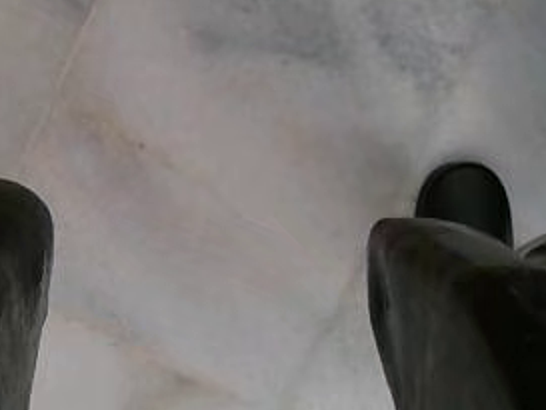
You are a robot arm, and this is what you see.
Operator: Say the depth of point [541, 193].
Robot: approximately 65.1 centimeters
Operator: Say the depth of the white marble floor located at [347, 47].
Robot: approximately 62.9 centimeters
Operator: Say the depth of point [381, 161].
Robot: approximately 64.1 centimeters
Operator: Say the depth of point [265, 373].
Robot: approximately 65.1 centimeters
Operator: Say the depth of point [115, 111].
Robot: approximately 62.6 centimeters
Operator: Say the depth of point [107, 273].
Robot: approximately 63.9 centimeters
